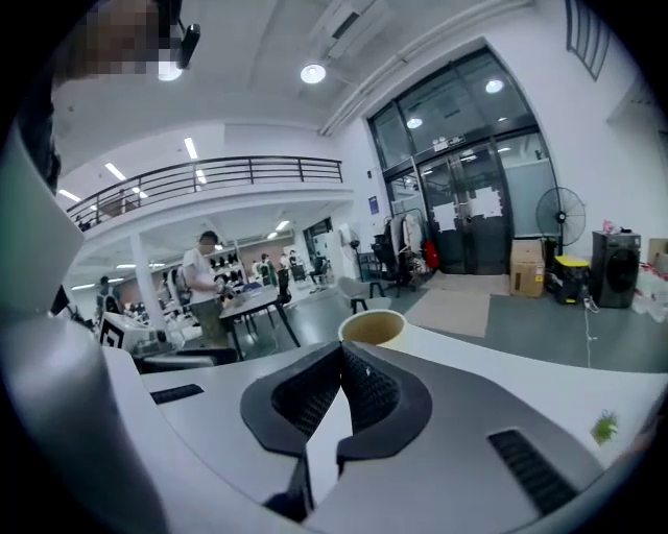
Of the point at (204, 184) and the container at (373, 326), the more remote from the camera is the point at (204, 184).
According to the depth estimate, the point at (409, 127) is 2.78 m from the camera.
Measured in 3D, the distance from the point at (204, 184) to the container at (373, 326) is 4.17 m.
